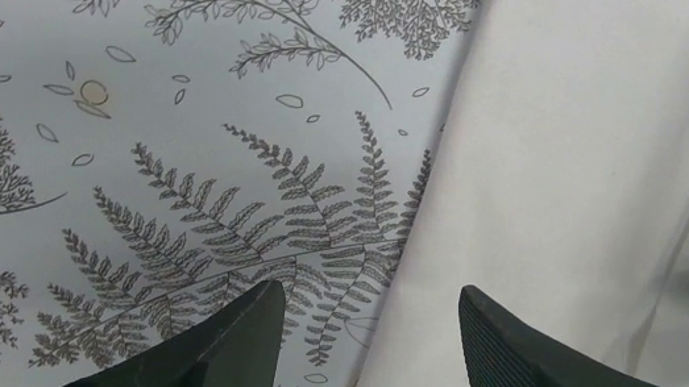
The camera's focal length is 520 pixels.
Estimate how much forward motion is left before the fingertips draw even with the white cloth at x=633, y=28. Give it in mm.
The white cloth at x=633, y=28: 89 mm.

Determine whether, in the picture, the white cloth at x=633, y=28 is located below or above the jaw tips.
The white cloth at x=633, y=28 appears above the jaw tips in the picture.

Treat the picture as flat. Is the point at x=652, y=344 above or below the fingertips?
In the picture, the point at x=652, y=344 is below the fingertips.

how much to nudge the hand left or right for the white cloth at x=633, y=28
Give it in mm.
93 mm right.

